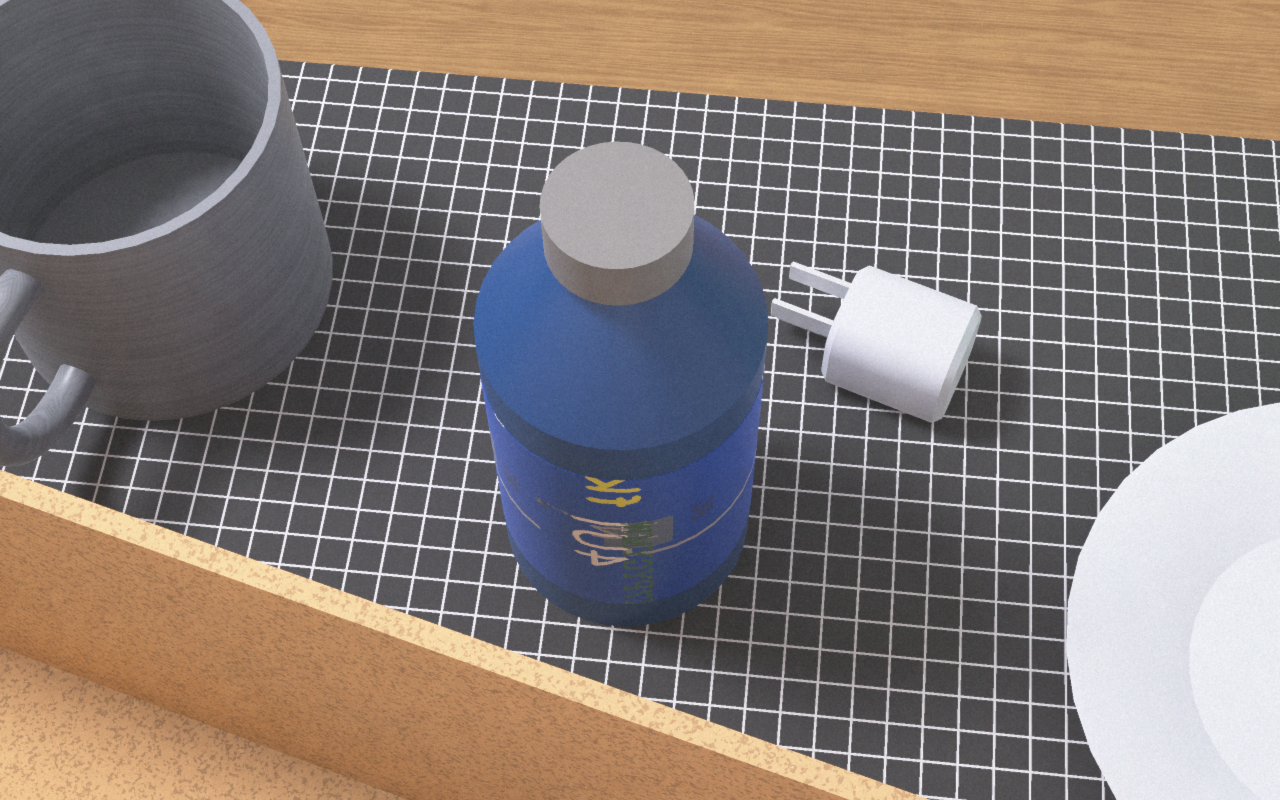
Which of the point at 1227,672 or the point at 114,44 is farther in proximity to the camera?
the point at 114,44

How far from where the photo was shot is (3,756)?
0.44 meters

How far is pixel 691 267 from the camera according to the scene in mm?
363

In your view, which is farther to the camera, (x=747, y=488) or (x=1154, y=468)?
(x=1154, y=468)

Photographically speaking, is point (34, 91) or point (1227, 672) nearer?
point (1227, 672)

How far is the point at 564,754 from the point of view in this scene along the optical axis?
35.1cm

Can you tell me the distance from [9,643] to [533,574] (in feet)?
0.43

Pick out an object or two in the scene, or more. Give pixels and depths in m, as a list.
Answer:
- bottle [623,389]: 0.364 m

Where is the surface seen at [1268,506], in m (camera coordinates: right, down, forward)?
(0.161, 0.027, 0.461)

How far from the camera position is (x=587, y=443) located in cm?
37.1

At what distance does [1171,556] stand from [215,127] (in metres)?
0.28

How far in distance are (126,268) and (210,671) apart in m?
0.10

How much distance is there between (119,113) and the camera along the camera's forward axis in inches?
19.83

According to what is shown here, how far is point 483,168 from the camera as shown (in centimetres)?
52.5

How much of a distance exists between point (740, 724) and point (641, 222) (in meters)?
0.15

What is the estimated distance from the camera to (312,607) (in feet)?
1.08

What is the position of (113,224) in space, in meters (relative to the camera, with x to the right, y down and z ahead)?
(-0.149, -0.050, 0.511)

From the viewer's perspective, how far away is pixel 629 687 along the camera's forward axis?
1.469 feet
